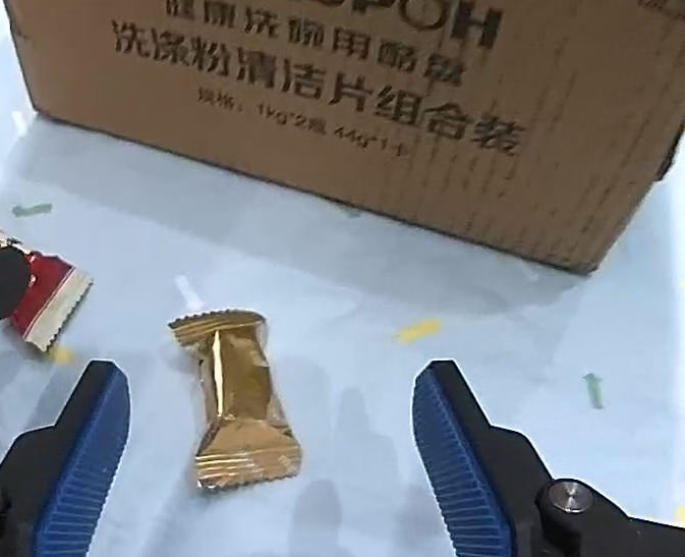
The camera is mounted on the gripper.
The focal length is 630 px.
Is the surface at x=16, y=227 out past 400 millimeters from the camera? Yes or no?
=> No
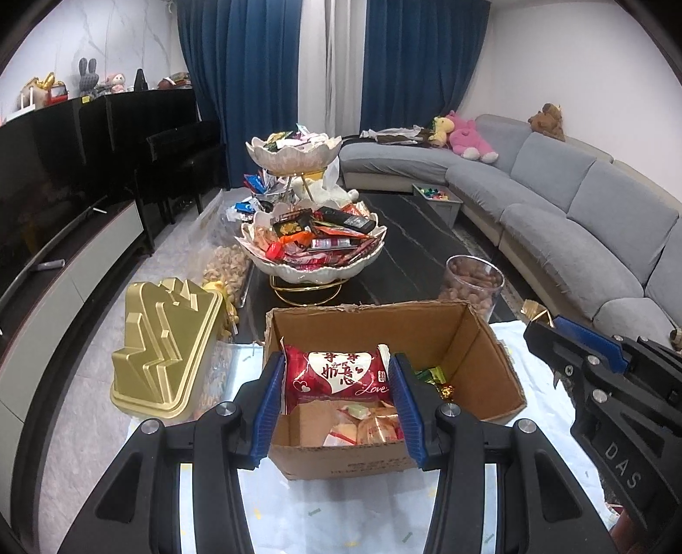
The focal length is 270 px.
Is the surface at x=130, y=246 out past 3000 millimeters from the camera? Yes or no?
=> No
